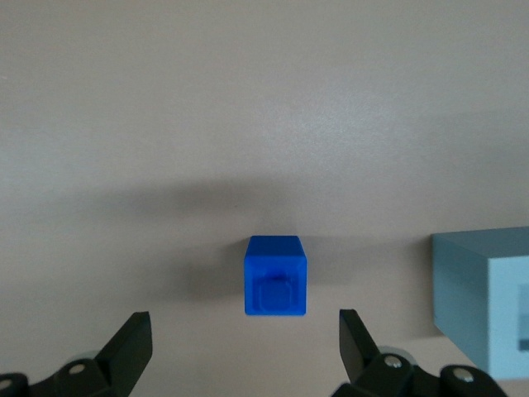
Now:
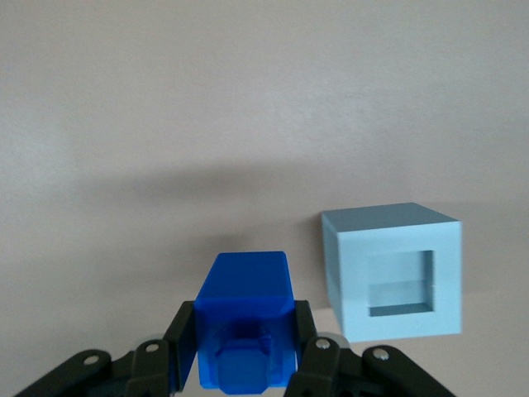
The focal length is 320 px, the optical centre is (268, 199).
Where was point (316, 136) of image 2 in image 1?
[432, 154]
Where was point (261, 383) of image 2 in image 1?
moved
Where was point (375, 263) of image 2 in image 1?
[523, 292]
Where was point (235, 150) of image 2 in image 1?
[347, 166]
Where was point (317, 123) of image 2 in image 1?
[435, 141]
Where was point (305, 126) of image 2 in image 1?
[422, 143]
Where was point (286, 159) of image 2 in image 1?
[400, 177]
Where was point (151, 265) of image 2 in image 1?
hidden
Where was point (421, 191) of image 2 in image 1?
out of view
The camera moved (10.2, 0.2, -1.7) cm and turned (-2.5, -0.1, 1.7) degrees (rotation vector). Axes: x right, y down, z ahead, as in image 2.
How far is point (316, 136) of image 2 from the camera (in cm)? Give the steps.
In image 1: (432, 154)
Lens distortion: small
With the camera's turn undone = (432, 154) rotated by (2.5, 0.1, -1.7) degrees = (432, 135)
Shift in x = 432 - 316 = 116 px
Pixels from centre = 432 - 268 = 164 px
Depth = (focal length * move right - pixels from centre * move ahead) / shift = (320 * 10.2 - 164 * (-1.7)) / 116 = (3264 - (-278.8)) / 116 = 3542.8 / 116 = 30.5 cm
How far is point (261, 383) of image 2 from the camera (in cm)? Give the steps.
In image 1: it moved, so can't triangulate
Estimated depth ≈ 13.4 cm
